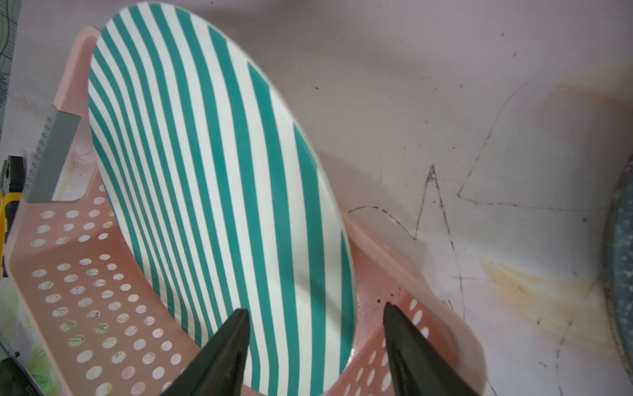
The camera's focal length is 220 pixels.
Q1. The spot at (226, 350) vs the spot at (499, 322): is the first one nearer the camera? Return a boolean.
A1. True

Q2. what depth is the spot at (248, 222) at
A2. 12 cm.

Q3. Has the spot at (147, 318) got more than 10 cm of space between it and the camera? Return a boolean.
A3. True

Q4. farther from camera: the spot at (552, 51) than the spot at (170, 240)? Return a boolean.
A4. False

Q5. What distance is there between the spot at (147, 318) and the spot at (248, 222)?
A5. 19 cm.

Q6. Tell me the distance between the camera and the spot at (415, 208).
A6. 16 cm.

